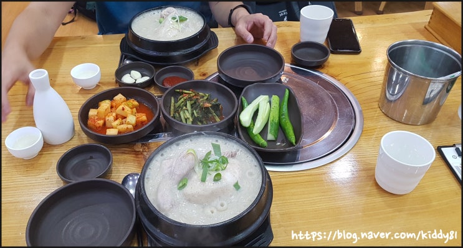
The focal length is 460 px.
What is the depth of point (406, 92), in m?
0.800
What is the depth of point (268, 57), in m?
0.997
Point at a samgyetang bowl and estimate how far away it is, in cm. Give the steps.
Pixel: (201, 195)
Opposite edges: (135, 199), (271, 186)
Apparent span = √((271 - 135)² + (199 - 186)²) = 137 px
True span ≈ 18.7 cm
Depth = focal length · true span / apparent span = 460 · 18.7 / 137 = 62.8 cm
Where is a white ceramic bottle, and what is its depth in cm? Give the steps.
Pixel: (50, 110)
Opposite edges: (35, 70), (62, 143)
Apparent span = √((62 - 35)² + (143 - 70)²) = 78 px
True span ≈ 12.9 cm
Depth = focal length · true span / apparent span = 460 · 12.9 / 78 = 76.1 cm
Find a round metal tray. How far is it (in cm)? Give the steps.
Pixel: (318, 119)
Opposite edges: (307, 68), (323, 163)
Apparent span = √((323 - 307)² + (163 - 68)²) = 96 px
True span ≈ 17.8 cm
Depth = focal length · true span / apparent span = 460 · 17.8 / 96 = 85.3 cm
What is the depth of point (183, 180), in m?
0.630
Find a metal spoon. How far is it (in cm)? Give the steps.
Pixel: (131, 188)
Opposite edges: (129, 173), (141, 246)
Apparent span = √((141 - 129)² + (246 - 173)²) = 74 px
True span ≈ 11.6 cm
Depth = focal length · true span / apparent span = 460 · 11.6 / 74 = 72.1 cm
